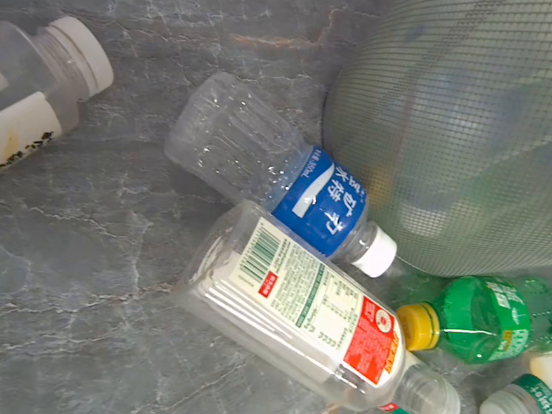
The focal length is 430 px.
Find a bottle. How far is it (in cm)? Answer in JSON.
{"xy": [234, 143], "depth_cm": 25.1}
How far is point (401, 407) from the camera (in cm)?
28.1
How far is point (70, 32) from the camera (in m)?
0.232
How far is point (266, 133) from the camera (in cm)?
25.6
